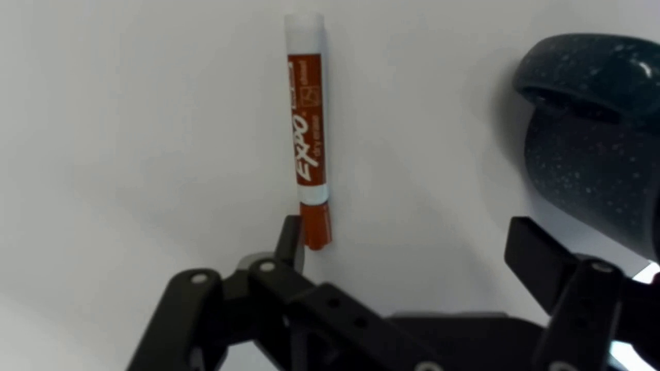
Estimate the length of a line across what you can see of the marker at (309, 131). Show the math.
Real size ≈ 1.6 cm
Edges: (292, 132), (324, 131)
Apparent size = √((324 - 292)² + (132 - 131)²) = 32 px
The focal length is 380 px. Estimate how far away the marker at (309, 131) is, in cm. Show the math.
Depth = focal length × real size / apparent size = 380 × 1.6 / 32 = 19.0 cm
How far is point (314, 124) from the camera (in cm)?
18.5
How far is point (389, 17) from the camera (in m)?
0.19
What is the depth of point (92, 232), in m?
0.20
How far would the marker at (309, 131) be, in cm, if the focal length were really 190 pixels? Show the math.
Depth = focal length × real size / apparent size = 190 × 1.6 / 32 = 9.5 cm
